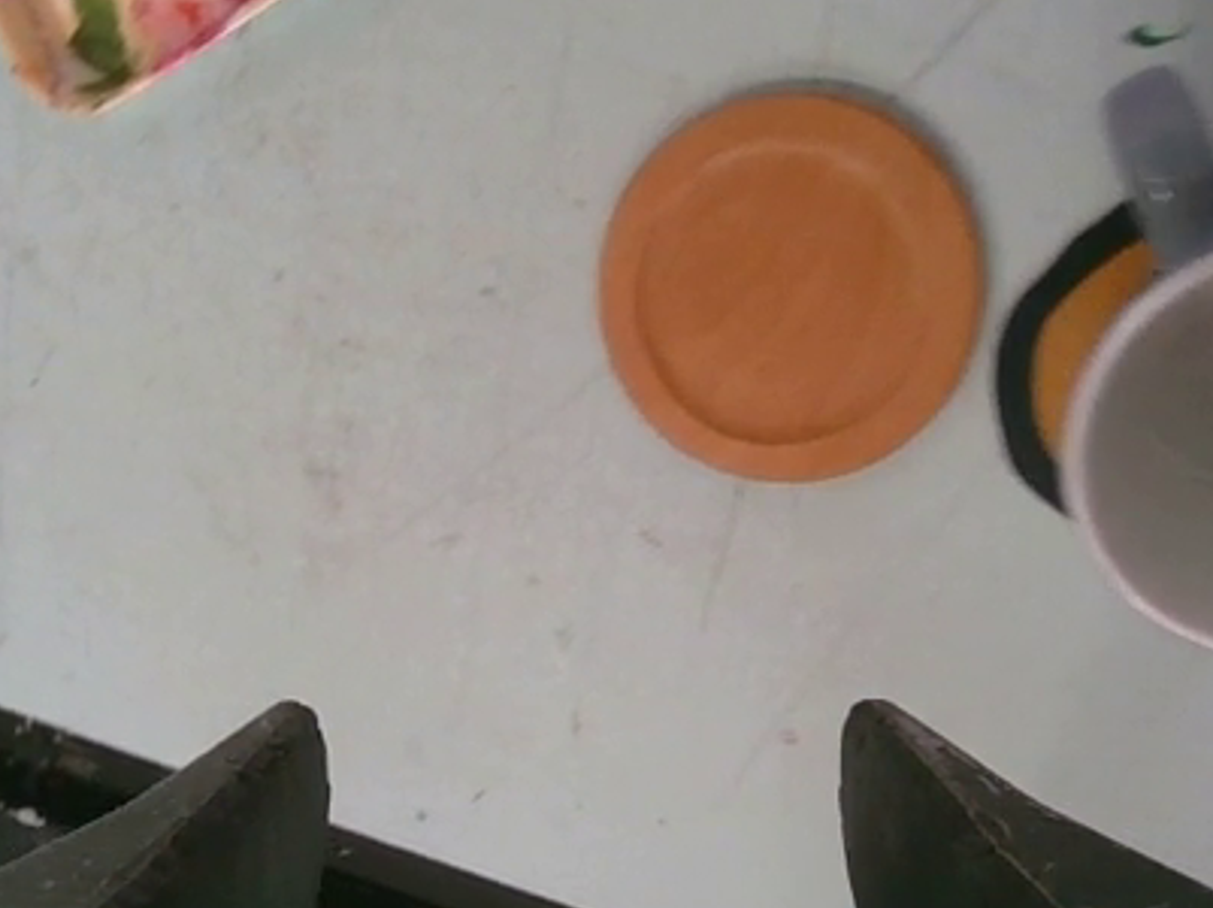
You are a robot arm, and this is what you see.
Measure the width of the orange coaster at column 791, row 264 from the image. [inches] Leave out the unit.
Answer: 3.5
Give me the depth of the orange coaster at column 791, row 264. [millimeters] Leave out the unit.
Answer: 304
